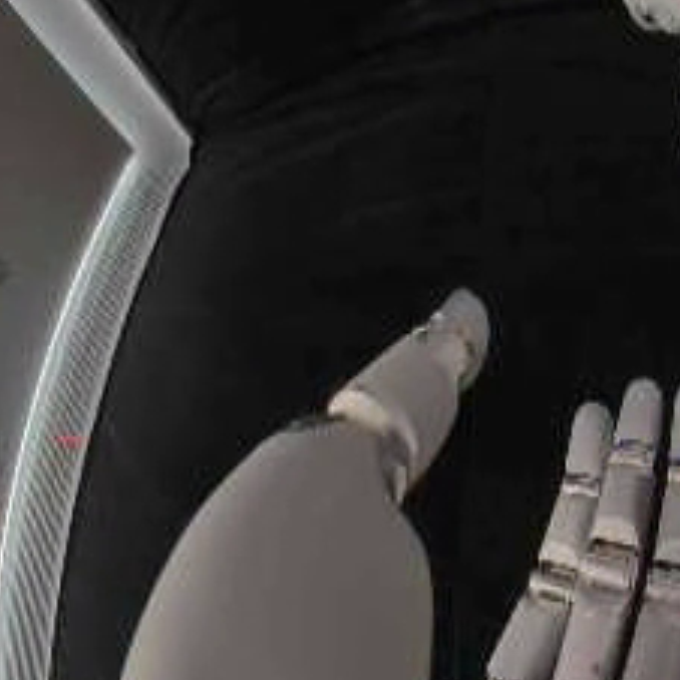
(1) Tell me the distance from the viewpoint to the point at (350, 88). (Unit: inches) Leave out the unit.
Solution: 46.8
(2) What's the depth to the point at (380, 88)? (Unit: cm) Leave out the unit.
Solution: 111.1
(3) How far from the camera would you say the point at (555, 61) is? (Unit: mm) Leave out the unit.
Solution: 873
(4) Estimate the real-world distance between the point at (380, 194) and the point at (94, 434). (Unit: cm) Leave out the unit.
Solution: 90.6
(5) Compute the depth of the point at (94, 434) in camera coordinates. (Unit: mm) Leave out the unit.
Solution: 1089
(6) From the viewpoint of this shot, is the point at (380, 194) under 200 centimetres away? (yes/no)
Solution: yes
